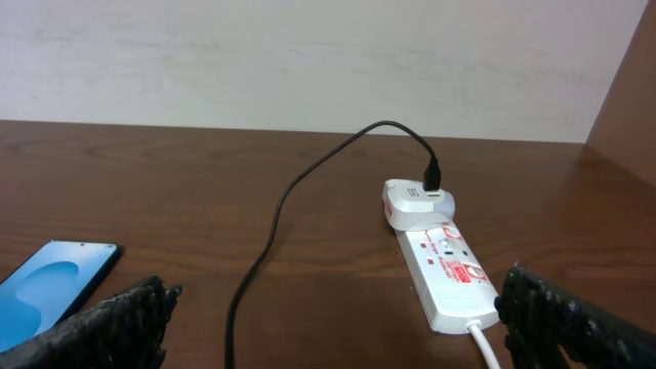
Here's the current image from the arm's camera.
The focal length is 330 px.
Question: What is the distance between the camera and pixel (452, 247)?
Options: 0.223 meters | 0.329 meters | 0.152 meters | 0.484 meters
Answer: 0.329 meters

Question: How much further from the camera does pixel (107, 128) appear to be than pixel (145, 261)?
Options: 0.149 meters | 0.259 meters
Answer: 0.259 meters

Question: Guess how far pixel (80, 297) is from the lens.
Options: 0.275 meters | 0.149 meters | 0.080 meters
Answer: 0.275 meters

Question: What's the depth to pixel (451, 267)?
Options: 0.306 meters | 0.489 meters
Answer: 0.306 meters

Question: What's the z-distance of pixel (563, 285) from the camera?
Options: 0.165 meters | 0.651 meters | 1.294 meters | 0.328 meters
Answer: 0.328 meters

Question: Pixel (195, 235) is how far from the camera?
Options: 0.084 meters | 0.174 meters | 0.360 meters
Answer: 0.360 meters

Question: How much distance lies between pixel (452, 247) and pixel (451, 267), point to point?
Options: 0.041 meters | 0.028 meters
Answer: 0.028 meters

